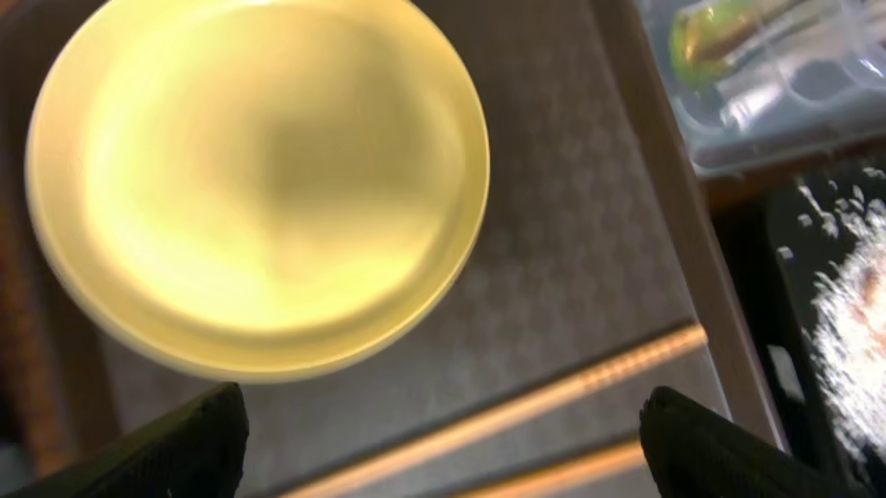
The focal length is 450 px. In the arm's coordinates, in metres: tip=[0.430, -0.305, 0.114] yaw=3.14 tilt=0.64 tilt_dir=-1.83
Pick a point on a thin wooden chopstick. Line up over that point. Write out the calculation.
Thin wooden chopstick: at (681, 340)
Where the gripper would land: (396, 361)
Offset right in the picture ~ 0.145 m
Offset up in the picture ~ 0.009 m
Picture right, in the arm's axes = (cos(yaw), sin(yaw)) = (cos(3.14), sin(3.14)) = (-1.000, 0.002)
Picture up, in the arm's axes = (-sin(yaw), cos(yaw)) = (-0.002, -1.000)
Move = offset right * picture right + offset up * picture up = 0.145 * (-1.000, 0.002) + 0.009 * (-0.002, -1.000) = (-0.145, -0.009) m
Goal = tip + move = (0.430, -0.305) + (-0.145, -0.009) = (0.285, -0.314) m
Length of the move = sqrt((-0.145)**2 + (-0.009)**2) = 0.145 m
Lined up already (within 0.02 m)? 0.145 >= 0.02, so no
